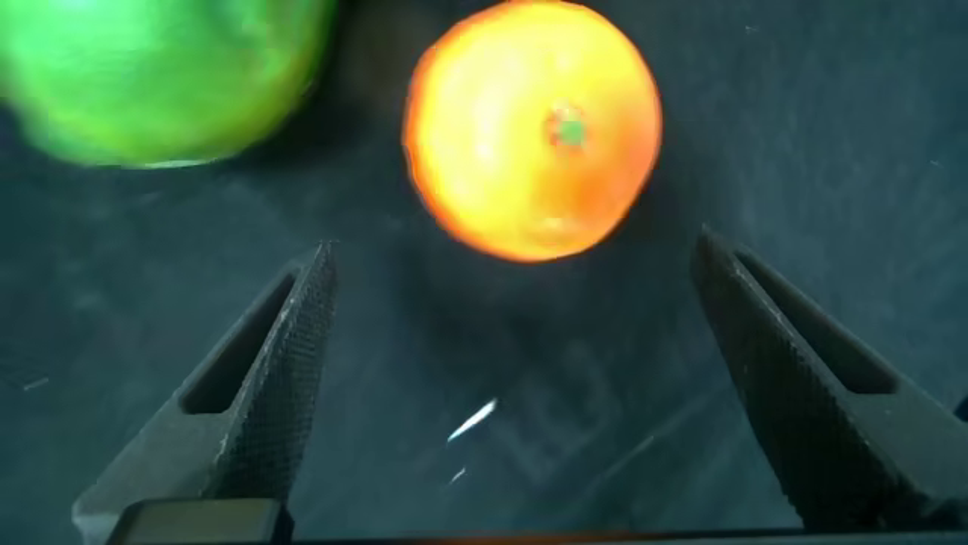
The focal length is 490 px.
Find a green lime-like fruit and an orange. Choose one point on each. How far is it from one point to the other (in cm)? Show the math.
Green lime-like fruit: at (148, 82), depth ≈ 9.8 cm
Orange: at (533, 127), depth ≈ 12.3 cm
Difference in the image plane ≈ 8.1 cm
Depth difference = 12.3 - 9.8 = 2.5 cm
Distance = √(difference in the image plane² + depth difference²) = √(8.1² + 2.5²) = 8.5 cm
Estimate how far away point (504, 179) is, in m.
0.126
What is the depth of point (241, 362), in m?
0.089
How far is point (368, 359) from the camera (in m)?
0.177
